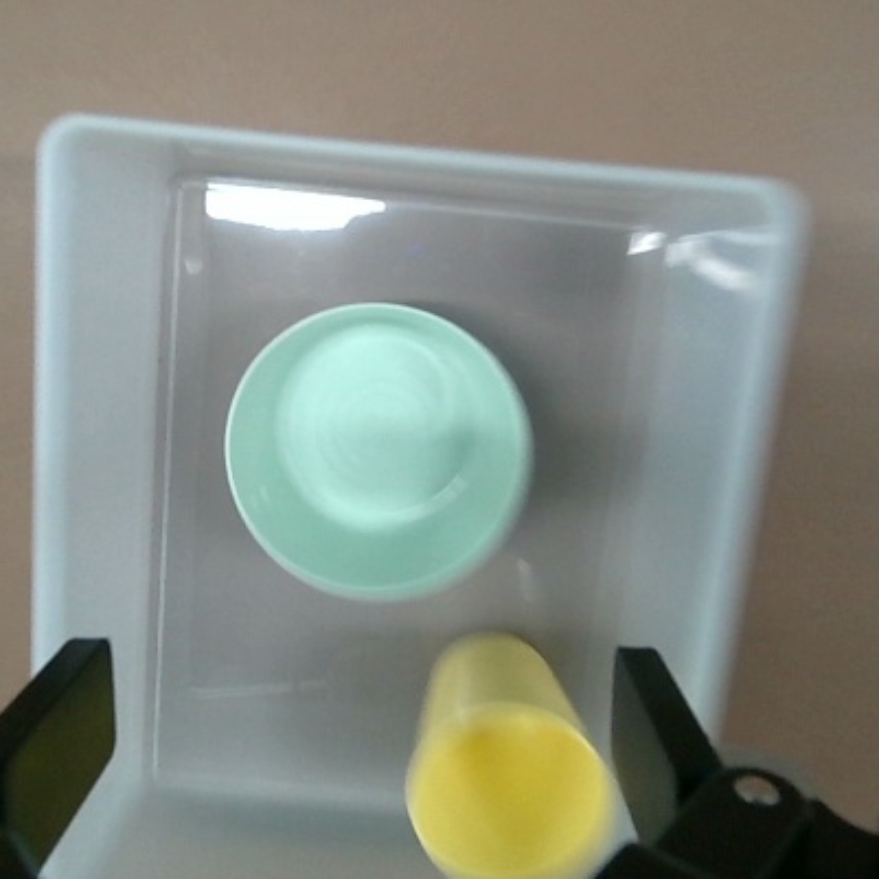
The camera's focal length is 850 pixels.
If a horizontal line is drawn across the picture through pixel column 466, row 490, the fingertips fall below it.
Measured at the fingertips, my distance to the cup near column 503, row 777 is 22.0 centimetres.
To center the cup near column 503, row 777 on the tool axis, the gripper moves 4.5 centimetres right and 12.2 centimetres down.
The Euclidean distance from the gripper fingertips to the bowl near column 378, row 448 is 22.5 centimetres.
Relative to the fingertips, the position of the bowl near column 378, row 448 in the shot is higher.
